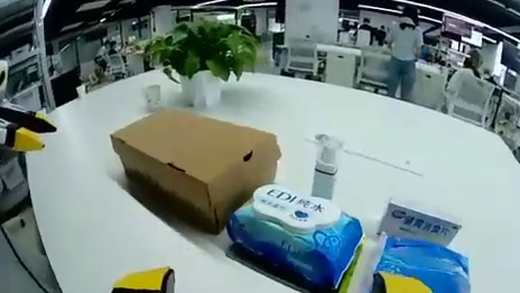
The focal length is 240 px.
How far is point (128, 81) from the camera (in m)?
1.38
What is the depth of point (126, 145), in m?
0.36
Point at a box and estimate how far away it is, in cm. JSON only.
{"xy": [205, 164], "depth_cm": 29.5}
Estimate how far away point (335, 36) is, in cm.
506.6
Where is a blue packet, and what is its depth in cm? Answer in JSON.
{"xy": [302, 235], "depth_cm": 23.6}
